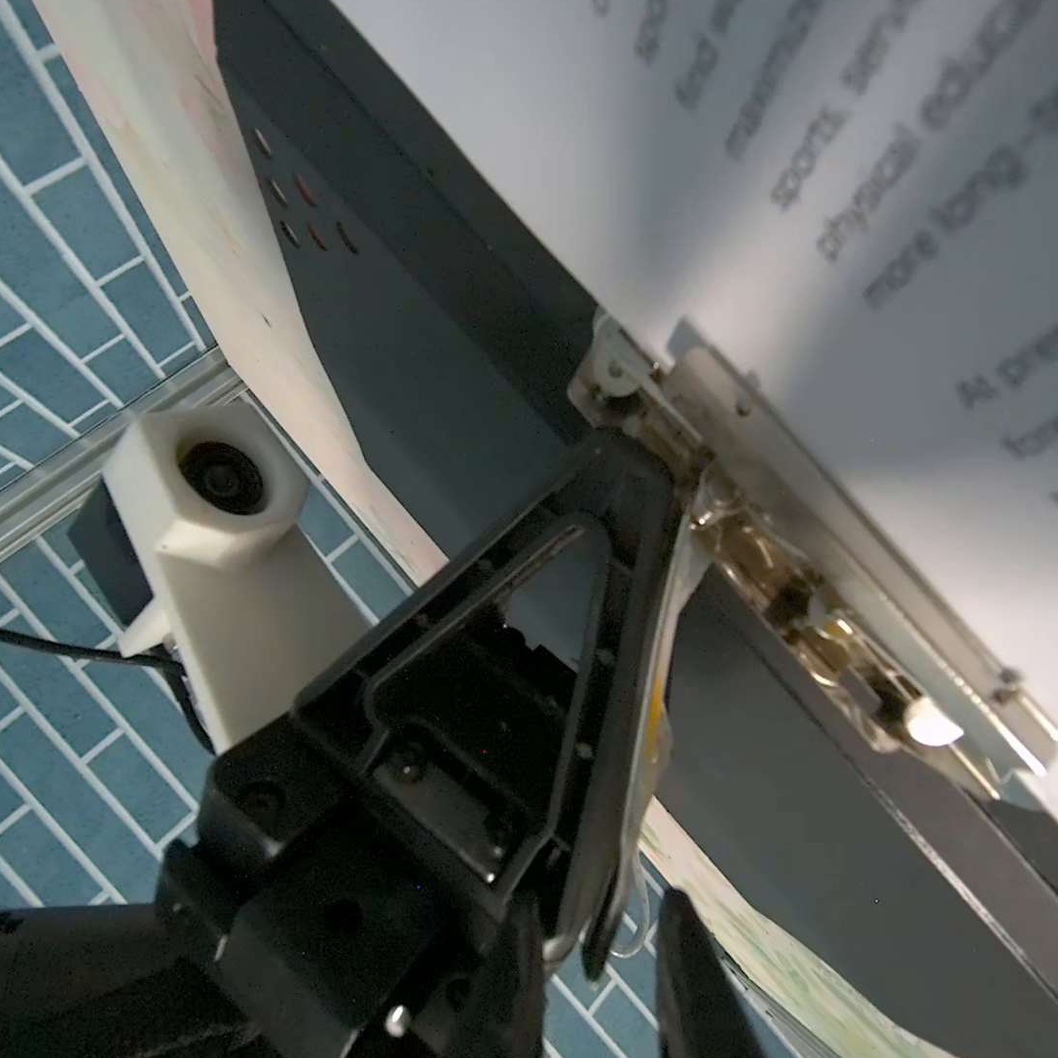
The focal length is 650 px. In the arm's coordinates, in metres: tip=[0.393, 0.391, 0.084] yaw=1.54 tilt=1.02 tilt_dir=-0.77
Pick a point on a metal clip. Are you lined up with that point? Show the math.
Metal clip: at (833, 565)
Going straight down, the gripper lands at: (824, 649)
Gap right in the image ≈ -0.008 m
Gap up in the image ≈ 0.019 m
Image right, in the arm's axes = (cos(yaw), sin(yaw)) = (cos(1.54), sin(1.54)) = (0.031, 1.000)
Image up, in the arm's axes = (-sin(yaw), cos(yaw)) = (-1.000, 0.031)
Move = gap right × image right + gap up × image up = -0.008 × (0.031, 1.000) + 0.019 × (-1.000, 0.031) = (-0.019, -0.007) m
Goal = tip + move = (0.393, 0.391) + (-0.019, -0.007) = (0.374, 0.384) m
Distance to move = √((-0.019)² + (-0.007)²) = 0.02025 m
Lined up (within 0.02 m)? 0.02025 ≥ 0.02, so no
